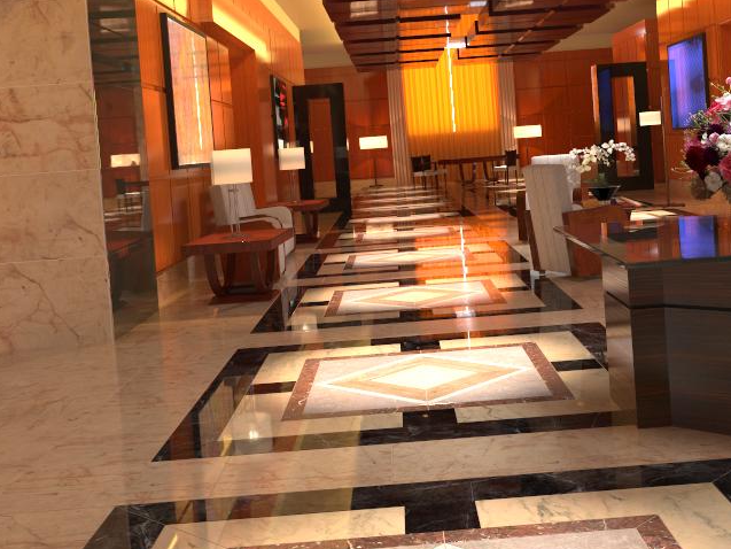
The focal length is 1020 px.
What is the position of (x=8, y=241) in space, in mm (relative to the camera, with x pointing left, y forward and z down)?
(2438, 7097, -231)

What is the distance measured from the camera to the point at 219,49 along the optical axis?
12.5m

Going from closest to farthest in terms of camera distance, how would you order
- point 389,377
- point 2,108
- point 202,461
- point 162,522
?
1. point 162,522
2. point 202,461
3. point 389,377
4. point 2,108

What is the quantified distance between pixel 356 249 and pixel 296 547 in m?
9.03

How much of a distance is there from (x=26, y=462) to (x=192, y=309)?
401 cm

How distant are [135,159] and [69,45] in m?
1.26

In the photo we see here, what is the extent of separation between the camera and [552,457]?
3870 mm

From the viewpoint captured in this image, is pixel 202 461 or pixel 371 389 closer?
pixel 202 461

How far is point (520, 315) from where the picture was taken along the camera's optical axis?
6919mm

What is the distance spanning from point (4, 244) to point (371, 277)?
3.51m

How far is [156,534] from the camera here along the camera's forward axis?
11.3 feet

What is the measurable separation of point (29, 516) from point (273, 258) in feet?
17.9

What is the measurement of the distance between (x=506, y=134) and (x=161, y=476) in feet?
90.7

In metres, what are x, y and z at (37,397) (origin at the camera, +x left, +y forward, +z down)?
(1.75, 5.62, 0.65)

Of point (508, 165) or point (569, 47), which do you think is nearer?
point (508, 165)

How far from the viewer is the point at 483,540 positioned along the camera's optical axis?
3154 mm

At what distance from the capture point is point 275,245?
27.4ft

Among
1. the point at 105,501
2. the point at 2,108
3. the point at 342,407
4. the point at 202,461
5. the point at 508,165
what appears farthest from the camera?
the point at 508,165

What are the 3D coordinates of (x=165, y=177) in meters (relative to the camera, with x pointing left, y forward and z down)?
(1.81, 9.29, -0.88)

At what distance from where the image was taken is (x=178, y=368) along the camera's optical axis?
6099 millimetres

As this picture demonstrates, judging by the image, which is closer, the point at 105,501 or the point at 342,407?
the point at 105,501

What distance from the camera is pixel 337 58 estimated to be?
30800 millimetres

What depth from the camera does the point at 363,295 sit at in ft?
27.6
